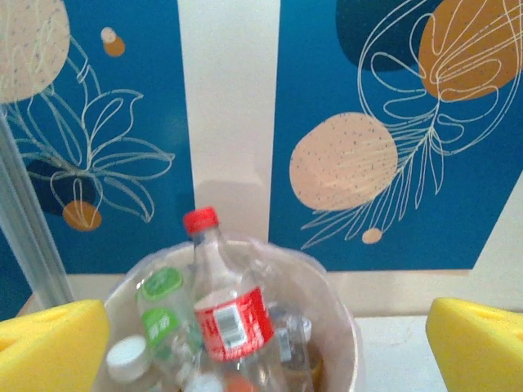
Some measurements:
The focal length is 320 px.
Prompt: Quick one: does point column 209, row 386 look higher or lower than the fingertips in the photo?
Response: lower

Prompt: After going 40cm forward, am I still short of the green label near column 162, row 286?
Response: nope

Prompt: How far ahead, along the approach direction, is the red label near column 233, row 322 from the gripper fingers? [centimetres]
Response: approximately 12.8cm

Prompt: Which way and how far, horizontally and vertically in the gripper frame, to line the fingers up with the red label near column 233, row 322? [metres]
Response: 0.027m left, 0.142m down

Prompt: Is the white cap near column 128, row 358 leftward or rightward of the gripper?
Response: left

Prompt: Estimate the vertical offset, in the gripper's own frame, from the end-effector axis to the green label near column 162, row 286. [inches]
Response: 6.1in down

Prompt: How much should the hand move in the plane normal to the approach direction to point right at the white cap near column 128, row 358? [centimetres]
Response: 12.9cm left, 19.7cm down

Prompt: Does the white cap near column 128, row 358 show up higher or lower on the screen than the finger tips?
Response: lower

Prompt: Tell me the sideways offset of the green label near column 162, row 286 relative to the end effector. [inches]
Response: 4.2in left

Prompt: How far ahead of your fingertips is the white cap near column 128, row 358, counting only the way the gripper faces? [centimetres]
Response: approximately 13.5cm

